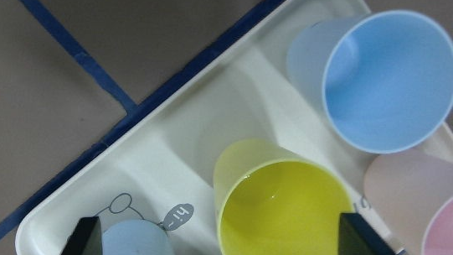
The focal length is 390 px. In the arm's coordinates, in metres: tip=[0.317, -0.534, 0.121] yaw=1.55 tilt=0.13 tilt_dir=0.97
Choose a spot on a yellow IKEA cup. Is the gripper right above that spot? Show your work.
Yellow IKEA cup: pixel (280, 204)
Where the gripper would land: (186, 132)
Gap right in the image ~ 0.063 m
Gap up in the image ~ -0.050 m
Image right, in the arm's axes = (cos(yaw), sin(yaw)) = (cos(1.55), sin(1.55)) = (0.021, 1.000)
Image up, in the arm's axes = (-sin(yaw), cos(yaw)) = (-1.000, 0.021)
Move = gap right * image right + gap up * image up = 0.063 * (0.021, 1.000) + (-0.050) * (-1.000, 0.021) = (0.051, 0.062) m
Target = tip + move = (0.317, -0.534) + (0.051, 0.062) = (0.368, -0.472) m
Distance to move = sqrt(0.051**2 + 0.062**2) = 0.080 m
Lined up (within 0.02 m)? 0.080 >= 0.02, so no
